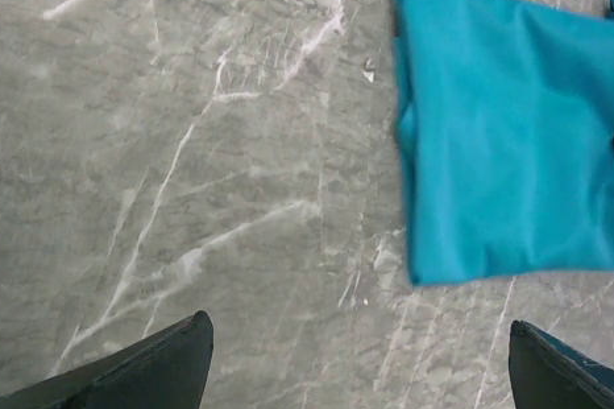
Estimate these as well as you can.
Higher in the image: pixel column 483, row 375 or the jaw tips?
the jaw tips
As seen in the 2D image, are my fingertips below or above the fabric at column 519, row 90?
below
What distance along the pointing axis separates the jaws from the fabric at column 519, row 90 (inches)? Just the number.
11.0
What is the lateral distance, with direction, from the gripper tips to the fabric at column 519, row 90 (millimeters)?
111 right
